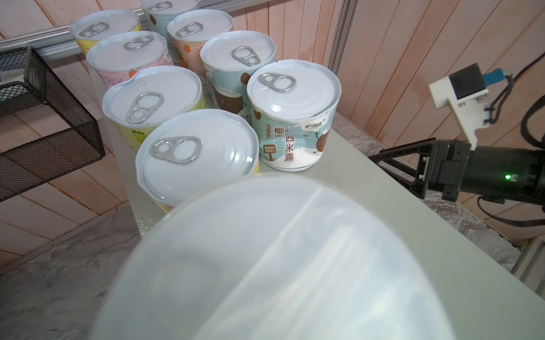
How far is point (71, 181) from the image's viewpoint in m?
0.47

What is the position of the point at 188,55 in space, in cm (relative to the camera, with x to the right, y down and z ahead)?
(-9.0, -12.8, 21.7)

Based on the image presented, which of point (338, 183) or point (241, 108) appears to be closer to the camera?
point (338, 183)

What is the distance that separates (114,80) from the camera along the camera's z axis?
0.600ft

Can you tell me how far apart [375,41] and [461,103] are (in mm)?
496

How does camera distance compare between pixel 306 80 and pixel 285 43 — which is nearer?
pixel 306 80

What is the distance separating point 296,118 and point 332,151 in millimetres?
78

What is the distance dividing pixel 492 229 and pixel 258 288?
74.5cm

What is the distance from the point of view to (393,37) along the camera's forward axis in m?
0.56

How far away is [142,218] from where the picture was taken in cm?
16.3

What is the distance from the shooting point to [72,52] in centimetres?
30.9

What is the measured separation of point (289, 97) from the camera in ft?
0.50

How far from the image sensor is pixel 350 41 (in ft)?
2.16

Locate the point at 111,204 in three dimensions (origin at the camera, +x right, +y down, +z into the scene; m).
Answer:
(-0.464, 0.080, 0.567)

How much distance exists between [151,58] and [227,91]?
0.256 feet

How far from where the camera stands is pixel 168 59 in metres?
0.20

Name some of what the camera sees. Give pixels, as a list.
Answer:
- white-lidded tin [280, 265]
